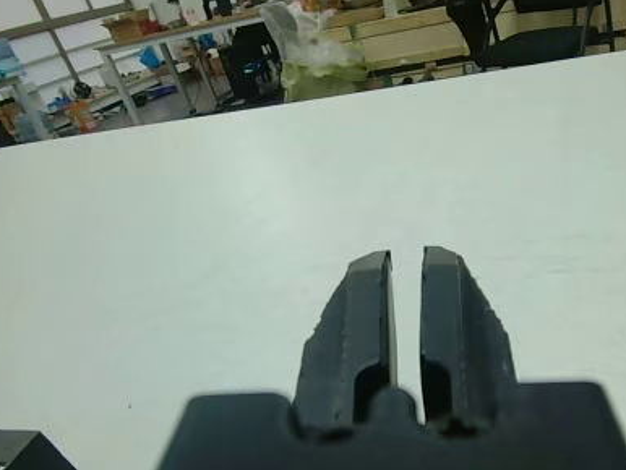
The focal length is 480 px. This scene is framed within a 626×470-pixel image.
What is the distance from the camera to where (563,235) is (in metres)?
0.22

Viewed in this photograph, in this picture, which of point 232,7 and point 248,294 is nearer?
point 248,294

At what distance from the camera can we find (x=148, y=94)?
4979 millimetres

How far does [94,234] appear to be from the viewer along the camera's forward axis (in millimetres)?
414

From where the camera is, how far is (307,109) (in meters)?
0.60

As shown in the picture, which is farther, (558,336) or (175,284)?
(175,284)

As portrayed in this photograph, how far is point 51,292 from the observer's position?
0.34m

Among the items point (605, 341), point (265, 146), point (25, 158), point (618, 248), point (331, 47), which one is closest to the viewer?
point (605, 341)

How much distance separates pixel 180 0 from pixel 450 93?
337.8 cm

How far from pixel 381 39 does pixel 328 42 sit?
27.8 cm

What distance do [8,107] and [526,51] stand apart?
3319 millimetres

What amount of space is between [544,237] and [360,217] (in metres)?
0.12

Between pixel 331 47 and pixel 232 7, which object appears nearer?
pixel 331 47

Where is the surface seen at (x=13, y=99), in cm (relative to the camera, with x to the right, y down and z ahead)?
(-193.4, -87.5, 368.3)

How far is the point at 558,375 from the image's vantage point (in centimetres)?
15.3

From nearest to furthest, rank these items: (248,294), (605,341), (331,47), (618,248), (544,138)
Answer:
(605,341), (618,248), (248,294), (544,138), (331,47)

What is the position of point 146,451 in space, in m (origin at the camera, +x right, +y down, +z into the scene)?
(-0.061, 0.080, 0.186)

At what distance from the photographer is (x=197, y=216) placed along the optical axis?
0.39m

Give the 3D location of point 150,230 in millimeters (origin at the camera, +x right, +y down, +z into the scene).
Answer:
(-117, -2, 386)

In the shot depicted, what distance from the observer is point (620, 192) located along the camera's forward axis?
0.791 ft

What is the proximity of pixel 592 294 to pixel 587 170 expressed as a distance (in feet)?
0.40

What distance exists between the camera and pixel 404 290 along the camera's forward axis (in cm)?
22.5

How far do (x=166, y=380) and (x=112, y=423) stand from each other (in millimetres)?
26
